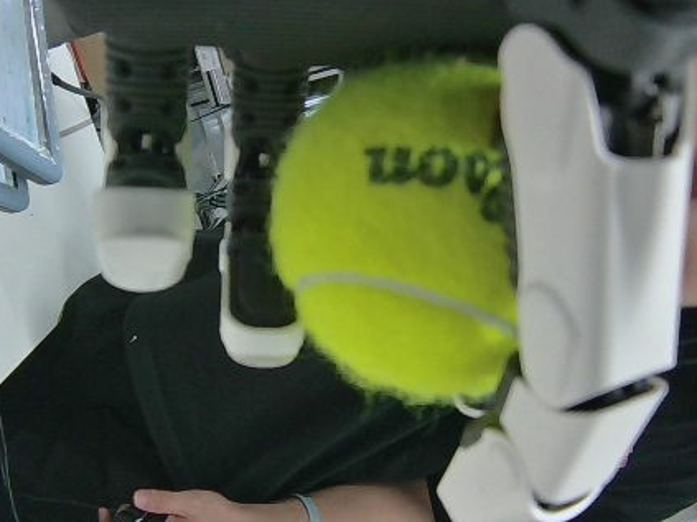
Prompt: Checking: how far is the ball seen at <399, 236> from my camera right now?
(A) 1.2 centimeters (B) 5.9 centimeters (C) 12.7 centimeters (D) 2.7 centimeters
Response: (C) 12.7 centimeters

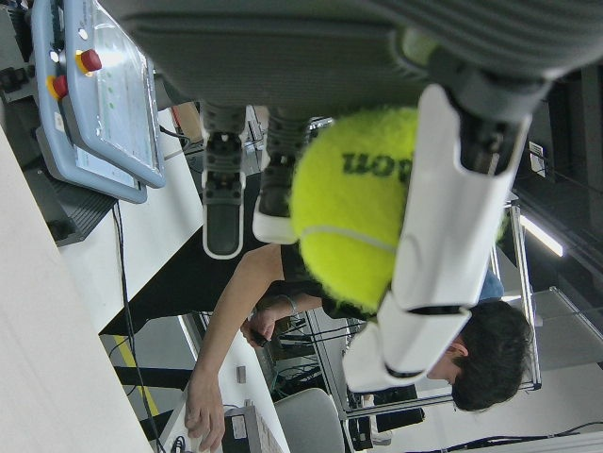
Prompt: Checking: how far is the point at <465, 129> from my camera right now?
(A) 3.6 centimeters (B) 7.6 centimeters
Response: (B) 7.6 centimeters

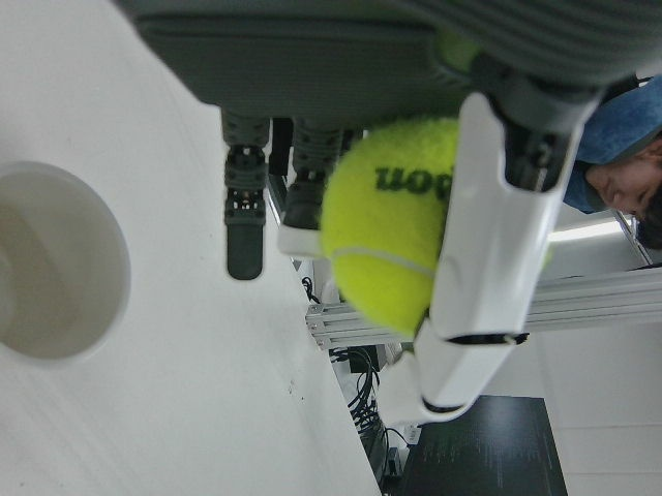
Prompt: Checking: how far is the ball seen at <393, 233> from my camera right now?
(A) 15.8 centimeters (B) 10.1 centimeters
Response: (B) 10.1 centimeters

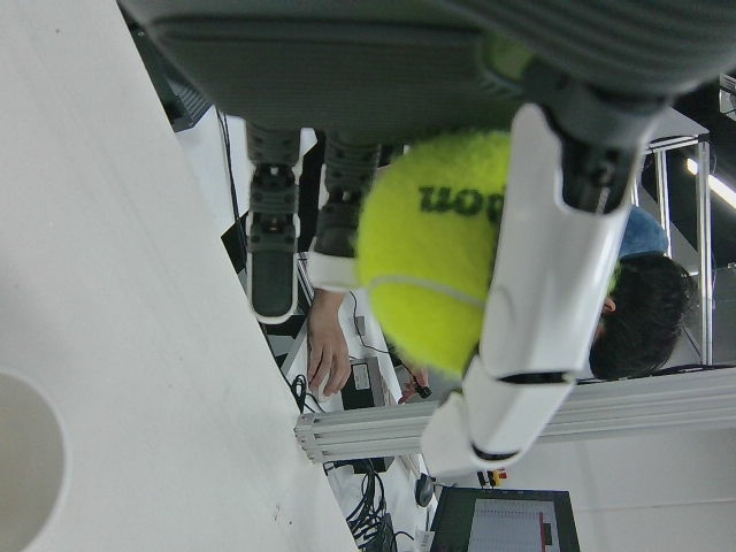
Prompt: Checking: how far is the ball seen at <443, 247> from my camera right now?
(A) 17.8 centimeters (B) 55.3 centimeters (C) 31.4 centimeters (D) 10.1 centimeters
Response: (D) 10.1 centimeters

